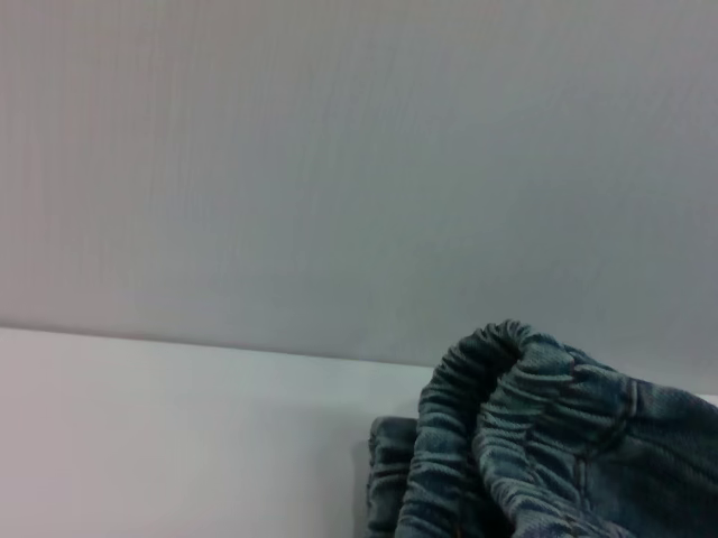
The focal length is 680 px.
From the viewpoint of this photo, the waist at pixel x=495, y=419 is 221 mm away.
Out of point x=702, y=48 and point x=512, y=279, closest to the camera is point x=702, y=48.
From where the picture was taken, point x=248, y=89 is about 232 mm away.
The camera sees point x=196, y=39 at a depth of 220 mm.
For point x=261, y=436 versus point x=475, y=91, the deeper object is point x=261, y=436.
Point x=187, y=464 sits 261 mm from the camera.
